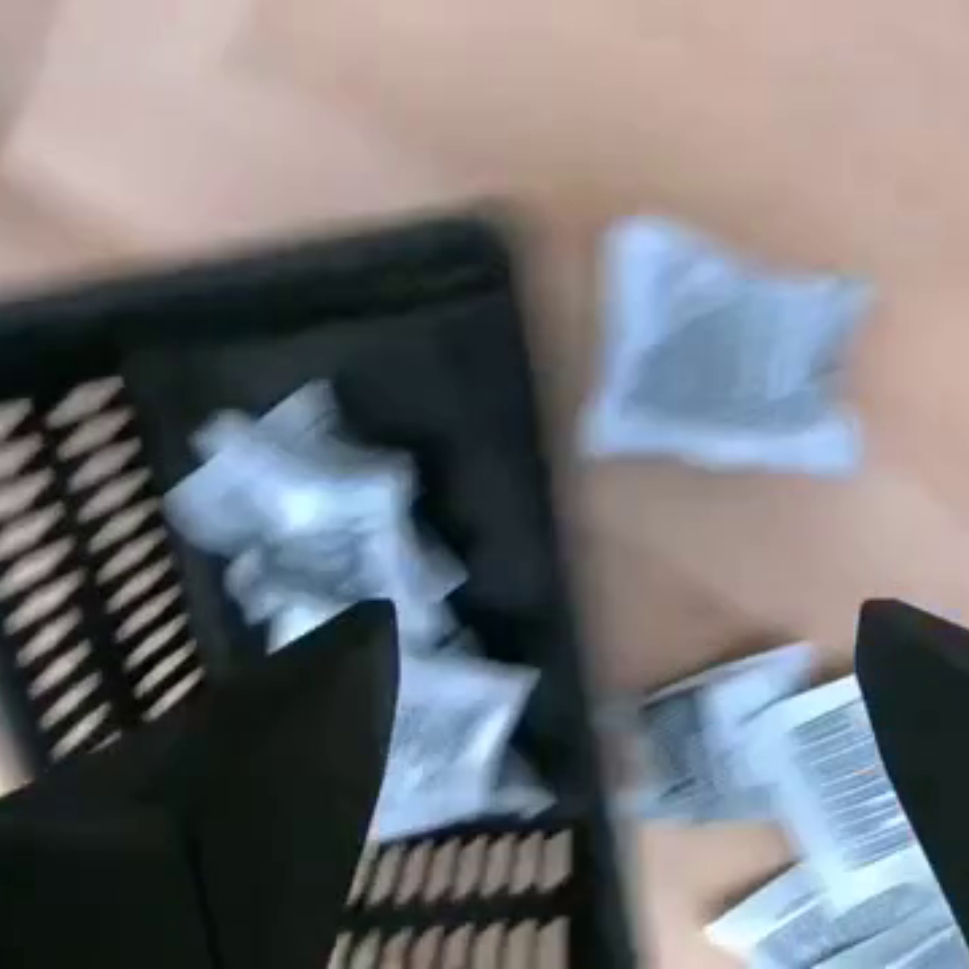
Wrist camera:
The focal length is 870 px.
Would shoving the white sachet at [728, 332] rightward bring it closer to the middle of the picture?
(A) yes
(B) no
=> (B)
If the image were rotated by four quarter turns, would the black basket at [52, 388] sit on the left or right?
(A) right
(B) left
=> (B)
